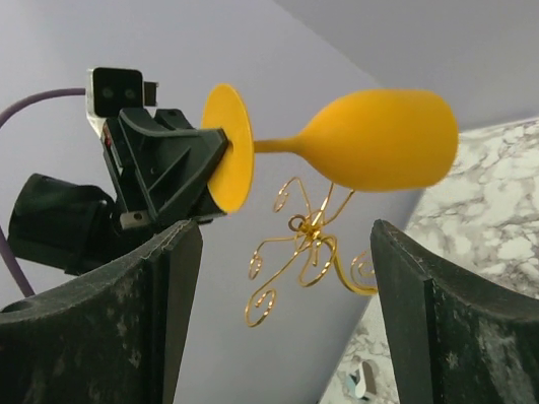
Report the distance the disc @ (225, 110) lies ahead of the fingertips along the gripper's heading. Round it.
Roughly 10 centimeters.
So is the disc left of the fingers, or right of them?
Left.
